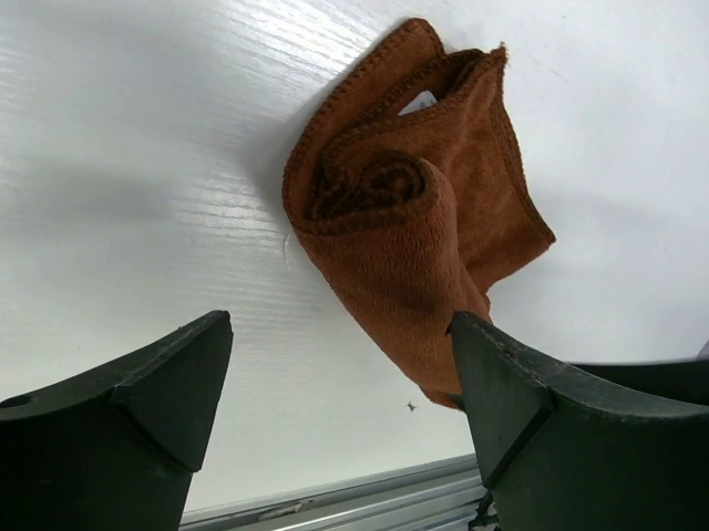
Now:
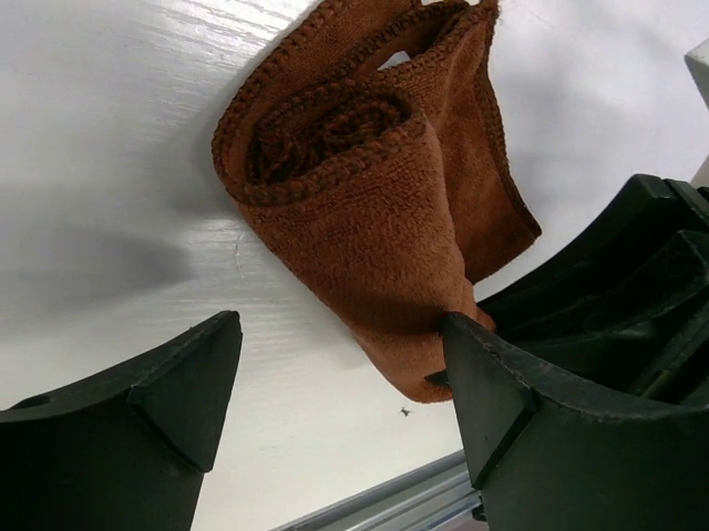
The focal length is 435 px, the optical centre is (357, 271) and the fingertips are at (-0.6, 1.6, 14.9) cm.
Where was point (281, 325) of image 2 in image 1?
[314, 308]
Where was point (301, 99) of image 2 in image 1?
[350, 135]
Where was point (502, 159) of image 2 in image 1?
[518, 176]
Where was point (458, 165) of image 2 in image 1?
[474, 181]
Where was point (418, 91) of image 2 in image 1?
[441, 126]
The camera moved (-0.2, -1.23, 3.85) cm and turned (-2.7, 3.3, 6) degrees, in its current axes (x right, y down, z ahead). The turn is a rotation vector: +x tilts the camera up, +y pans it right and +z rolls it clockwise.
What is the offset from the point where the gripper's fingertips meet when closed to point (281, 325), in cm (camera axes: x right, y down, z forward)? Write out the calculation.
Match in image 1: (314, 308)
Lens distortion: small
Without the rotation = (314, 308) rotated by (2.7, -3.3, -6) degrees = (292, 293)
Disparity in y = 293 - 325 = -32 px
Pixels from centre = 293 - 271 = 22 px
Depth = (focal length * move down - pixels from centre * move ahead) / disparity = (435 * (-1.23) - 22 * 3.85) / (-32) = (-535.05 - 84.7) / (-32) = -619.75 / (-32) = 19.4 cm
Right of the camera = (x - centre x) * depth / focal length = (281 - 357) * 19.4 / 435 = -3.4 cm
Down from the camera = (y - centre y) * depth / focal length = (325 - 271) * 19.4 / 435 = 2.4 cm
Offset = (right, down, depth) - fingertips = (-3.4, 2.4, 19.4) - (-0.6, 1.6, 14.9) = (-2.8, 0.8, 4.5) cm
Between the fingers? no
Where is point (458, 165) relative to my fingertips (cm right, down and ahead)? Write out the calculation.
Match in image 1: (474, 181)
Lens distortion: small
Without the rotation = (474, 181) rotated by (2.7, -3.3, -6) degrees = (438, 150)
Disparity in x = 438 - 458 = -20 px
Pixels from centre = 438 - 357 = 81 px
Depth = (focal length * move right - pixels from centre * move ahead) / disparity = (435 * (-0.2) - 81 * 3.85) / (-20) = (-87 - 311.85) / (-20) = -398.85 / (-20) = 19.9 cm
Right of the camera = (x - centre x) * depth / focal length = (458 - 357) * 19.9 / 435 = 4.6 cm
Down from the camera = (y - centre y) * depth / focal length = (165 - 271) * 19.9 / 435 = -4.8 cm
Offset = (right, down, depth) - fingertips = (4.6, -4.8, 19.9) - (-0.6, 1.6, 14.9) = (5.2, -6.4, 5.0) cm
Between the fingers? no
